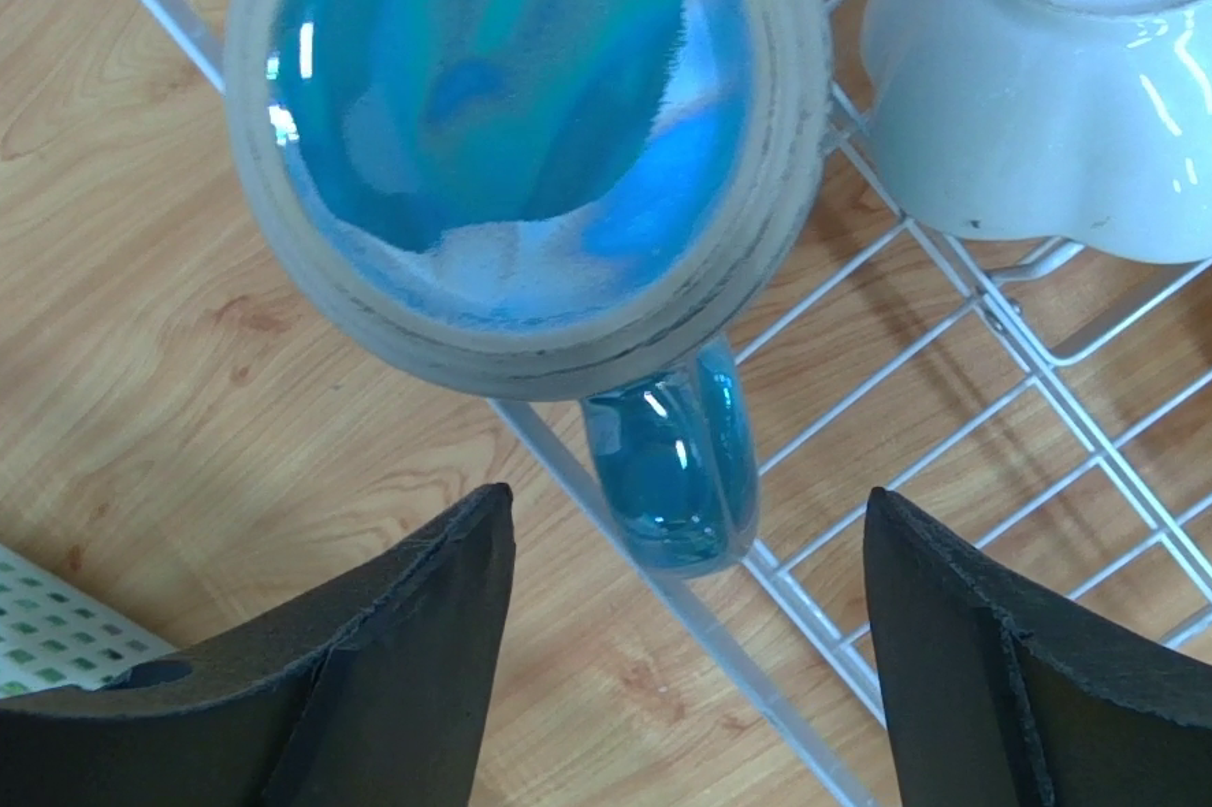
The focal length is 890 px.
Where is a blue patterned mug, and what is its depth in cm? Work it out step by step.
Pixel: (525, 123)
Opposite edges: (267, 238), (794, 238)
Size in pixels = 794 - 267 = 527 px
True size: about 7.3 cm
Distance from the camera = focal length * true size / size in pixels = 890 * 7.3 / 527 = 12.3 cm
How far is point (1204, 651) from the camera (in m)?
0.28
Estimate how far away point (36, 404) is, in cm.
30.8
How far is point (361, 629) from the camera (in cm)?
8.5
